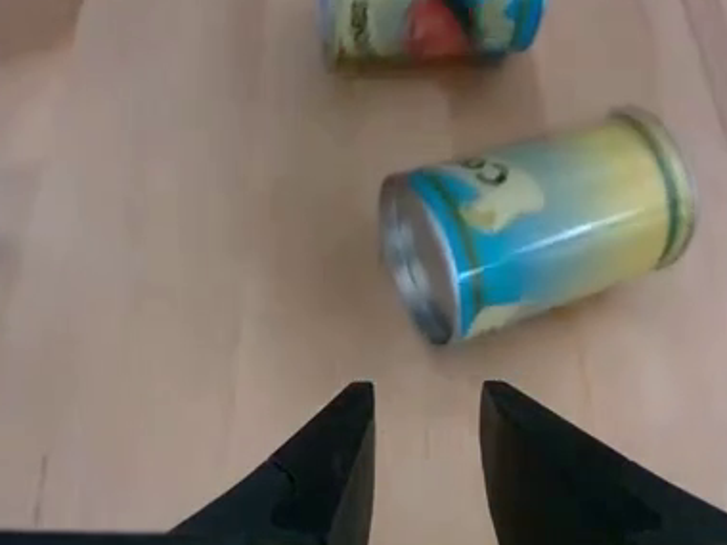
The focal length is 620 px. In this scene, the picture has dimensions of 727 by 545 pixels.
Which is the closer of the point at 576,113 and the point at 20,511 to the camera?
the point at 20,511

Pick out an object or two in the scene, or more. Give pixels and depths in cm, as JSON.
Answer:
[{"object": "yellow-blue can", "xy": [538, 220], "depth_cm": 21.2}]

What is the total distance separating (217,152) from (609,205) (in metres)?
0.173

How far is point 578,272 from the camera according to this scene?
21.9 centimetres

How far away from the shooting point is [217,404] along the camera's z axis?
0.773 feet

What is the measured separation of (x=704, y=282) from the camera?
27.6cm

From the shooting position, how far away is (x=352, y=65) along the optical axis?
32.0cm

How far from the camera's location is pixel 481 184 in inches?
8.50

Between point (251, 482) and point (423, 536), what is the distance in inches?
6.72

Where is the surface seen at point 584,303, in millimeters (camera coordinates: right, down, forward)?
(96, 13, 267)

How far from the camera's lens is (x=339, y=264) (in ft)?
0.877

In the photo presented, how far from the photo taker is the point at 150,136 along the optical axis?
292mm

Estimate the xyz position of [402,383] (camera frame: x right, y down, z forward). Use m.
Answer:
(0.016, 0.044, 0.245)

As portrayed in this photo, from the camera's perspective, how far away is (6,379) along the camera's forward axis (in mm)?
234

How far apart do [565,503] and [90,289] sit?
0.230 metres

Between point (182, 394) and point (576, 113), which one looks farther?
point (576, 113)

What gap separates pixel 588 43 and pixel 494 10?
0.285 ft
